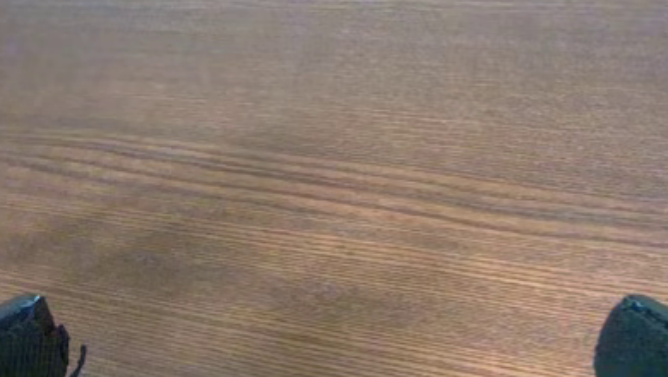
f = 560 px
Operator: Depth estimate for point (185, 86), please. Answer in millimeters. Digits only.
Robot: 376
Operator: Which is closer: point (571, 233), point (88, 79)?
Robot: point (571, 233)
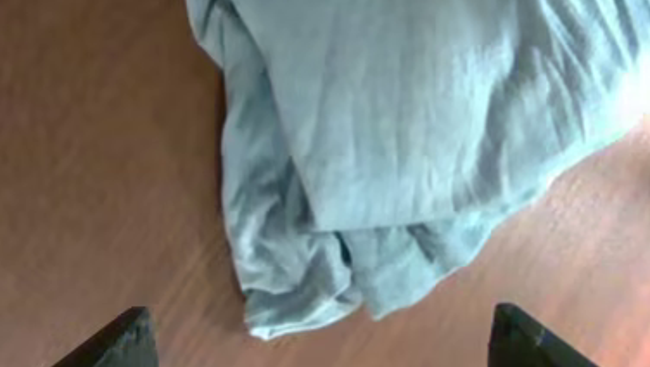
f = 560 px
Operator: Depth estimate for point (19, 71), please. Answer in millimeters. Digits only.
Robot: 211
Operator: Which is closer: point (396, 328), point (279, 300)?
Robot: point (279, 300)
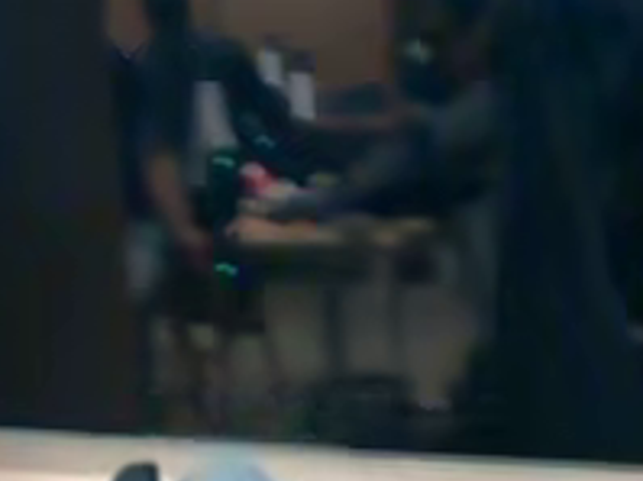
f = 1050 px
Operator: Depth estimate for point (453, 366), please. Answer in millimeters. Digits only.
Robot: 709
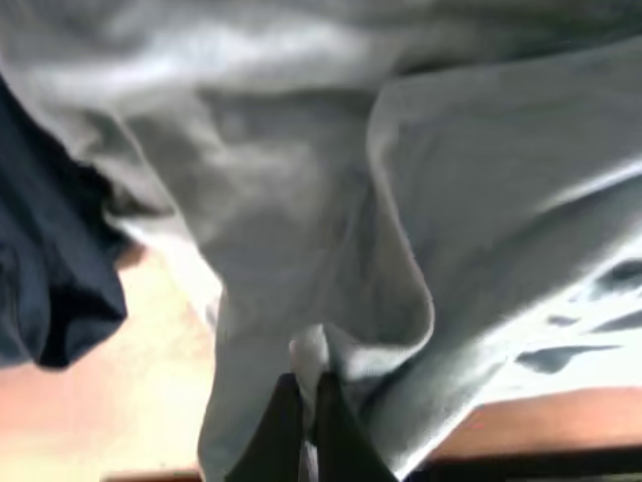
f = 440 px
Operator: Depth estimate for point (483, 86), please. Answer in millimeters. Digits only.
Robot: 132
